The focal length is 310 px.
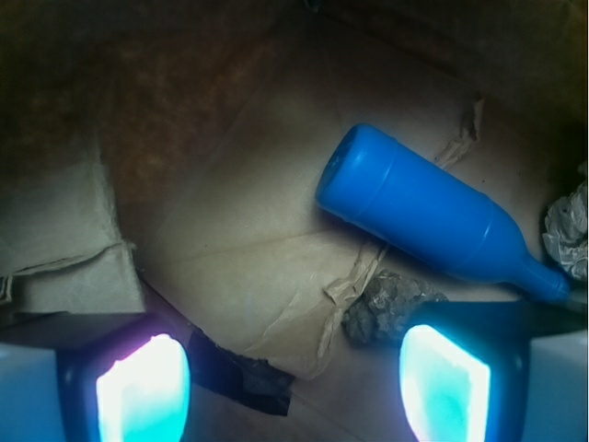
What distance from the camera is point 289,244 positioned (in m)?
0.13

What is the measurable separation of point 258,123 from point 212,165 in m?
0.03

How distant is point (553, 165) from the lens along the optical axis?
126 mm

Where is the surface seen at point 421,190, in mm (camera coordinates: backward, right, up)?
(-101, 47, 12)

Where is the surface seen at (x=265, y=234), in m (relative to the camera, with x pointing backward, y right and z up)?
(-0.131, -0.006, -0.004)

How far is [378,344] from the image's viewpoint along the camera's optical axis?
0.399ft

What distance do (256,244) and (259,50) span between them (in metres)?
0.09

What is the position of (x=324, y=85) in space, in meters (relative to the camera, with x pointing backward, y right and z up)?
(-0.136, 0.020, 0.064)

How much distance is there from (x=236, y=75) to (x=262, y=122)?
0.02m

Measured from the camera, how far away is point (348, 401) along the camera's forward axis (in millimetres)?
125

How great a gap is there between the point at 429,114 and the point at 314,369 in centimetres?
11.8

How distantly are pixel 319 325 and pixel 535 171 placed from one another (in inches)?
4.62

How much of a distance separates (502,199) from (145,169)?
0.498 feet

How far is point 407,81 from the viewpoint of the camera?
0.438 feet

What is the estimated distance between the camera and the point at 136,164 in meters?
0.12

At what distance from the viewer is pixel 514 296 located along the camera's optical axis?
0.396ft

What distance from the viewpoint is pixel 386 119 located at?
13.3cm

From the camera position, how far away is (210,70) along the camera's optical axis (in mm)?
123
